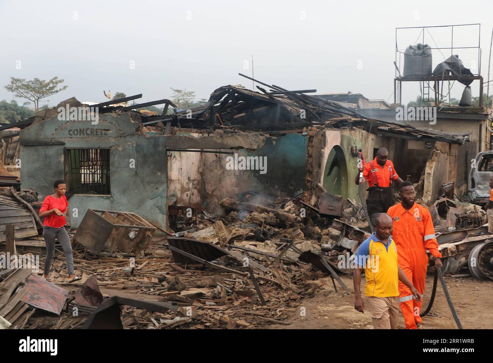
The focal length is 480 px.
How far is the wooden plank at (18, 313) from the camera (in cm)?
653.9
